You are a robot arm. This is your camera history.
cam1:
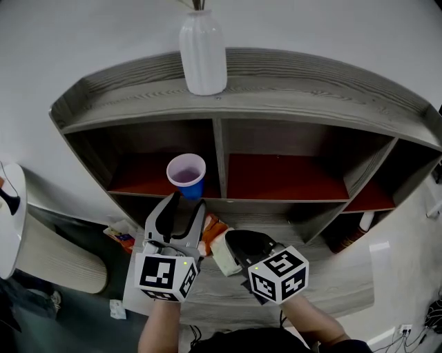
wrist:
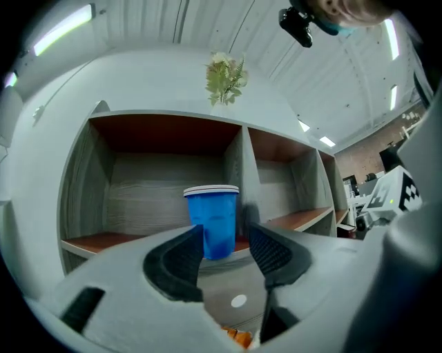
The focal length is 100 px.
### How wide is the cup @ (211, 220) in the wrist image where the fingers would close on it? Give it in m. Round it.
0.06

